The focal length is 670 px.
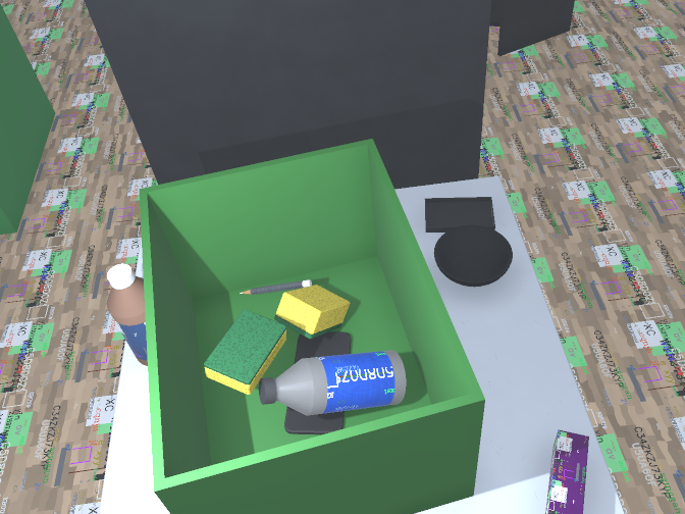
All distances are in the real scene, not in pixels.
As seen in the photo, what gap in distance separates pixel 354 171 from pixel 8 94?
1640 mm

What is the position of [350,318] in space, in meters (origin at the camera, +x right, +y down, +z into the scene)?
(0.011, 0.087, 0.956)

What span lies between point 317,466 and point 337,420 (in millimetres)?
219

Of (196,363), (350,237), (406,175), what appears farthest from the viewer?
(406,175)

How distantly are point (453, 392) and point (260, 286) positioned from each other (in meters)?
0.405

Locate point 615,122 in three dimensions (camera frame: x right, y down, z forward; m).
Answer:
(0.883, -0.434, 2.142)

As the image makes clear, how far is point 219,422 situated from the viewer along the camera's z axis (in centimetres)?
86.7

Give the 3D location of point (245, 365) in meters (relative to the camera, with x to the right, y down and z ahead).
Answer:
(-0.110, 0.123, 0.774)

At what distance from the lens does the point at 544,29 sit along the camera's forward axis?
8.062 ft

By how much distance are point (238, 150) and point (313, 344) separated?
48.1 centimetres

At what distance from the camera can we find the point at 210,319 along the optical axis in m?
0.980

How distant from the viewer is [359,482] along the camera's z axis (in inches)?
26.45

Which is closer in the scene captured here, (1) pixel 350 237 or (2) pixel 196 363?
(2) pixel 196 363

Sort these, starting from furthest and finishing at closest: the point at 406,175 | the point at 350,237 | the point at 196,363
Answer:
the point at 406,175, the point at 350,237, the point at 196,363

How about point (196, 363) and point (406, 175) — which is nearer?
point (196, 363)

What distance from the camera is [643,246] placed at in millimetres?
1787

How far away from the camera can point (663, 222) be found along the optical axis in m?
1.836

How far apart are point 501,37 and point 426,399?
1.870 m

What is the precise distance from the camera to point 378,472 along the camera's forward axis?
66.6cm

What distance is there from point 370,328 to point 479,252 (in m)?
0.213

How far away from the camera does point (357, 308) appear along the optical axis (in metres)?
0.967

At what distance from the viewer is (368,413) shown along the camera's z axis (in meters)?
0.854
